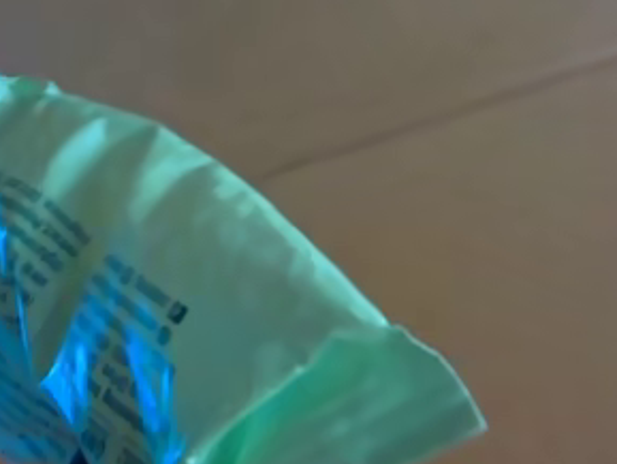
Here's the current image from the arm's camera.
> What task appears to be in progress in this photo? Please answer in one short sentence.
The task is not clear, but the camera appears to be close to a crinkled packet, possibly to handle it.
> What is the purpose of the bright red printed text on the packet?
The printed text is dark, not bright red.
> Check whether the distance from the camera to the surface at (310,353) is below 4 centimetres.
No.
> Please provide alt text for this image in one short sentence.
A close view of a crumpled pale green packet with blurry printing and blue reflections, against a plain brownish surface.
